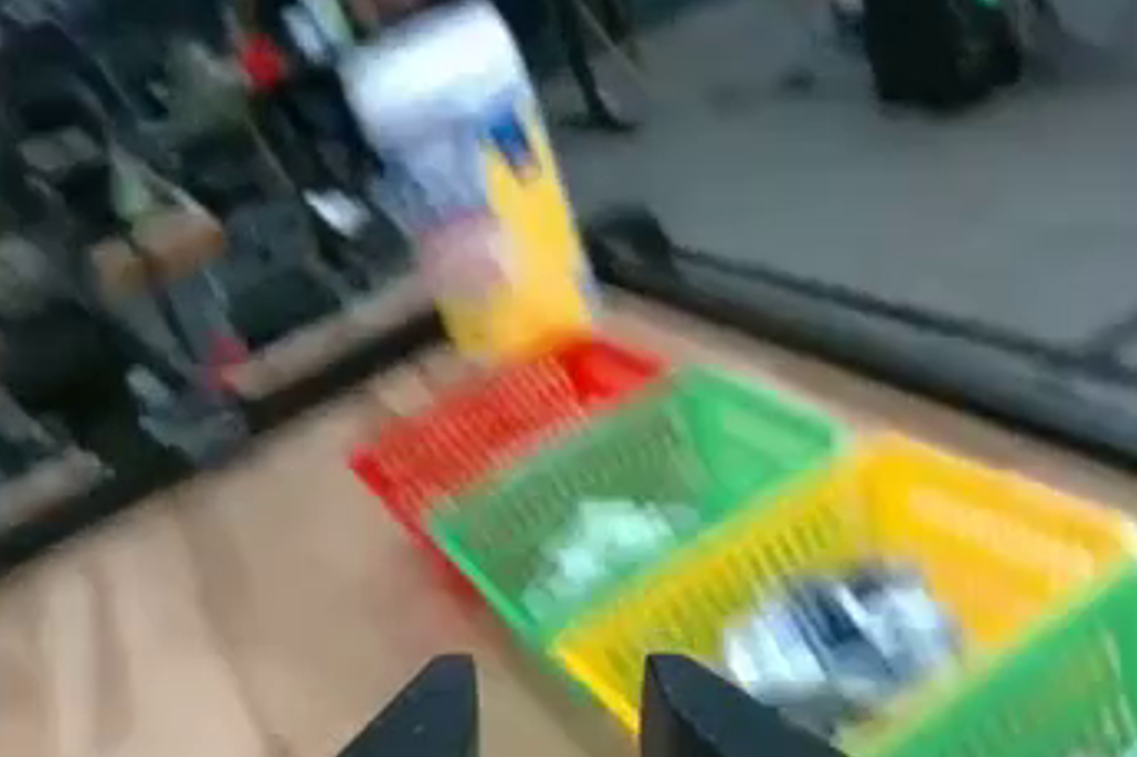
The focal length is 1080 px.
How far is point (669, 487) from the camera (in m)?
0.513
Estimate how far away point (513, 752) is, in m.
0.420
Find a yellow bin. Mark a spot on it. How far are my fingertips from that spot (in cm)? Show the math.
Where the fingertips would meet: pixel (582, 712), depth ~ 10.9 cm
Yellow bin: pixel (1009, 547), depth ~ 35.9 cm
Ahead = object depth - fingertip depth = 35.9 - 10.9 = 25.0 cm
Right of the fingertips ~ 16.8 cm
Down from the fingertips ~ -1.3 cm
Distance = sqrt(ahead**2 + right**2 + down**2) = sqrt(25.0**2 + 16.8**2 + (-1.3)**2) = 30.1 cm
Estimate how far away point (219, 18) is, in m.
3.903
